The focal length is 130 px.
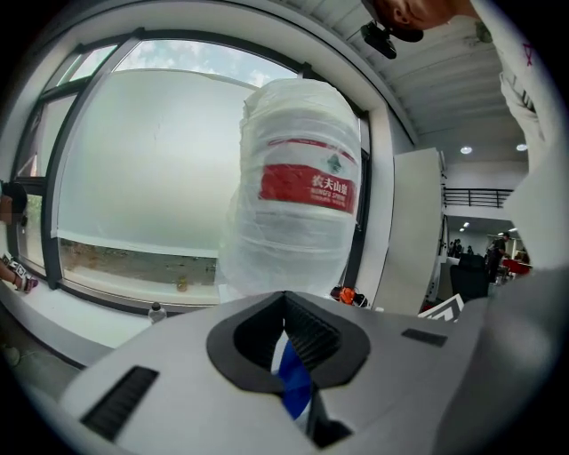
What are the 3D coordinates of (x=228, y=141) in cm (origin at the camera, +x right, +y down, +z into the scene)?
(-34.4, -52.2, 70.6)

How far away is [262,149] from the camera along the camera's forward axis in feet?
0.630

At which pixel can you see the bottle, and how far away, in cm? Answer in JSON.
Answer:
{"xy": [298, 213], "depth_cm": 18.2}

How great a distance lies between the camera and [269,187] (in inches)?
7.44

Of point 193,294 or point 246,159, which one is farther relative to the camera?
point 193,294

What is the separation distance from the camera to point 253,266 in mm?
196

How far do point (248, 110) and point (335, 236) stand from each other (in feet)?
0.955

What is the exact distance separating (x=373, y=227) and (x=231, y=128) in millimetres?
1432

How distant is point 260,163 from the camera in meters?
0.194

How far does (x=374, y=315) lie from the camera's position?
0.057m

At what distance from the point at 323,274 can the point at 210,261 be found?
3.076 feet

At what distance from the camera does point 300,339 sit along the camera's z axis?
0.245 feet

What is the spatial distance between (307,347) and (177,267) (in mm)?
1075

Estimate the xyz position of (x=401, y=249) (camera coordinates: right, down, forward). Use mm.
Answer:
(989, 190, 921)

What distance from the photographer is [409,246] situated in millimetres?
865

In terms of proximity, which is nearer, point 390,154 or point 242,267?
point 242,267

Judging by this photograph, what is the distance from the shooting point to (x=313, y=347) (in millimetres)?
63

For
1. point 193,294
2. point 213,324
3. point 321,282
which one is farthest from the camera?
point 193,294
